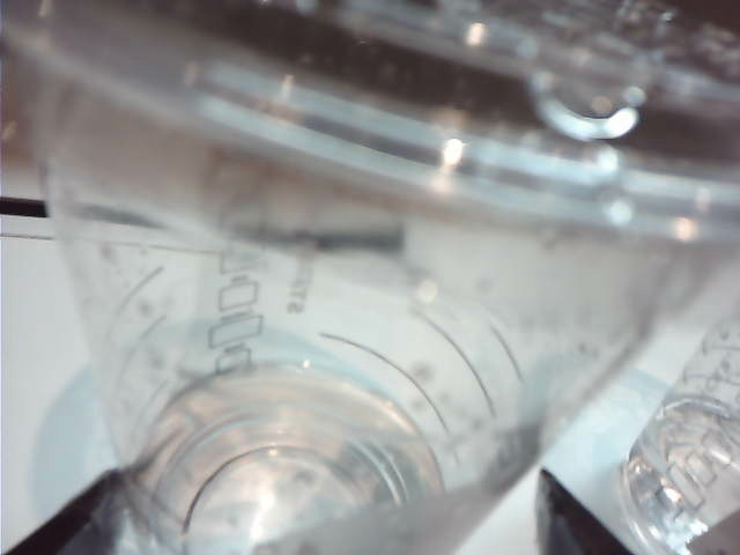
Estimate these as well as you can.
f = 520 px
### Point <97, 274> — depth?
22.2 cm

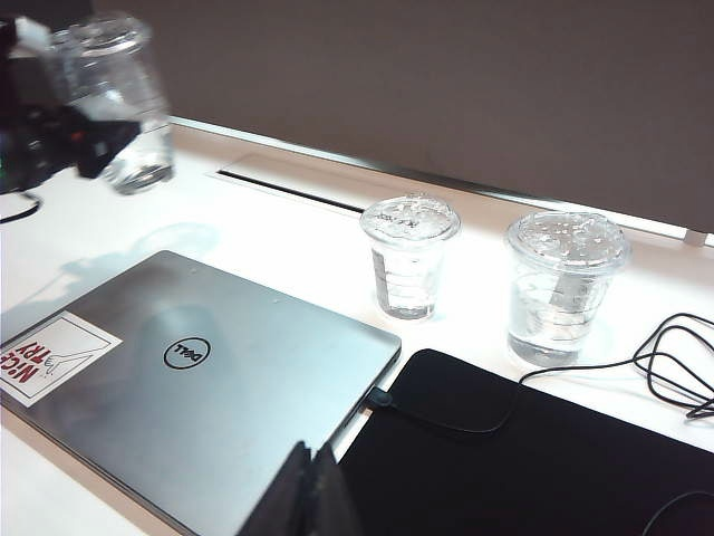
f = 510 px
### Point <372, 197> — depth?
76.6 cm

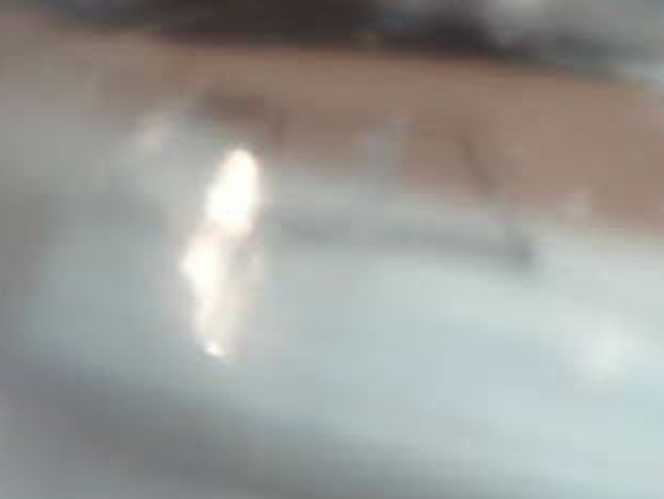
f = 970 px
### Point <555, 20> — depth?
48.5 cm

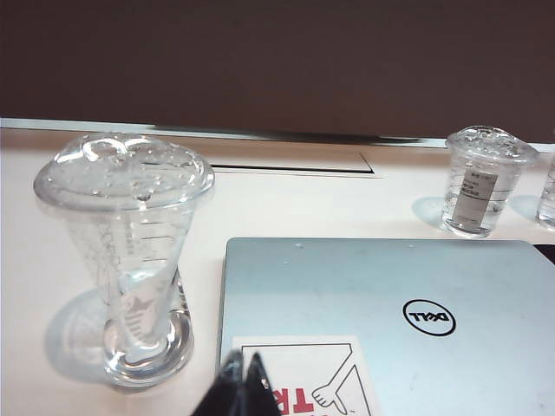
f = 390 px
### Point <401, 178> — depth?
61.6 cm

